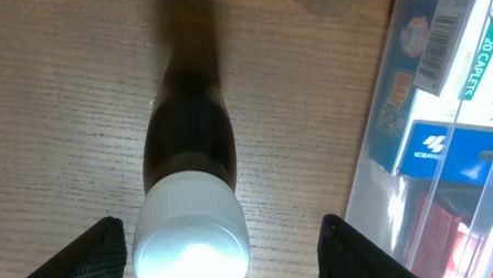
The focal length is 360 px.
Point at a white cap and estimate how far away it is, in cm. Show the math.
Location: (191, 235)
Edge pixels: (134, 238), (248, 238)
Apparent size = 248 - 134 = 114 px
Physical size: about 2.8 cm
Distance = focal length * physical size / apparent size = 360 * 2.8 / 114 = 8.8 cm
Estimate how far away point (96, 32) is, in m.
0.18
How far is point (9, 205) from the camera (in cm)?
20.2
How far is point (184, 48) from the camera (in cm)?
18.3
